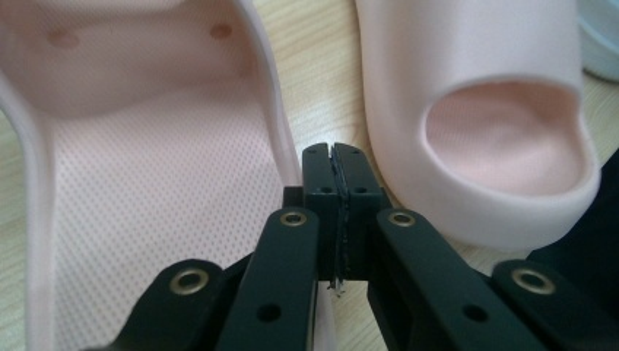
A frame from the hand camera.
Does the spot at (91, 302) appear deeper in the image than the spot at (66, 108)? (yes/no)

No.

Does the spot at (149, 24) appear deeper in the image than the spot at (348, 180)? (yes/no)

Yes.

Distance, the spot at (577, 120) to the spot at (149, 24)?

209 millimeters.

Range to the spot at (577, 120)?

142 millimeters.

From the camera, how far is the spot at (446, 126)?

153 millimeters.

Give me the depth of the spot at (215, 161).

142 millimeters.

